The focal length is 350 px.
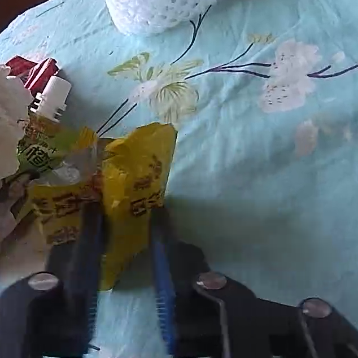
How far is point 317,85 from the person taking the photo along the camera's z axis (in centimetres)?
14.8

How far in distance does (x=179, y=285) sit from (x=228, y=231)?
0.053m

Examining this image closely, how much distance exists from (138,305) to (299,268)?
6.3cm

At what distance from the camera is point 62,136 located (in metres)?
0.205

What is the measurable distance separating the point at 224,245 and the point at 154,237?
3.4 cm

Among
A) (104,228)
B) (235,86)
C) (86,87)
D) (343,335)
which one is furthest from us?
(86,87)

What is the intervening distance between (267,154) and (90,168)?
0.072m

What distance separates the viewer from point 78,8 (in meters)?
0.336

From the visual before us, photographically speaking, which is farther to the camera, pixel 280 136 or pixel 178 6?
pixel 178 6

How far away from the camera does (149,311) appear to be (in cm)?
12.9

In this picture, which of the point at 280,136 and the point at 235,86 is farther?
the point at 235,86

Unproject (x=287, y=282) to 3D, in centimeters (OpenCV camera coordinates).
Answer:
(3.8, 3.6, 11.3)

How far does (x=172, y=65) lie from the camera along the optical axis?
20.4 centimetres

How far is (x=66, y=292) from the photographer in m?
0.080

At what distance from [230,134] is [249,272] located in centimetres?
6.5

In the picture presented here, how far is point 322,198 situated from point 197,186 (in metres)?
0.054

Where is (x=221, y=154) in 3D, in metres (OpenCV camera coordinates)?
(0.019, -0.011, 0.154)

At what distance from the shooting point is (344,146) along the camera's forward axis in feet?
0.422

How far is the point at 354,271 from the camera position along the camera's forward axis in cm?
10.4

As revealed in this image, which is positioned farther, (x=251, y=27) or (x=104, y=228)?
(x=251, y=27)

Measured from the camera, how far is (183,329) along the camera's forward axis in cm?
7.5

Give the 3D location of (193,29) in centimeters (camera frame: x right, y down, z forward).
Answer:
(1.2, -9.8, 21.6)

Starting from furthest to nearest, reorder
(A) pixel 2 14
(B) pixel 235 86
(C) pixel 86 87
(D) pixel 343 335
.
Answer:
(A) pixel 2 14, (C) pixel 86 87, (B) pixel 235 86, (D) pixel 343 335
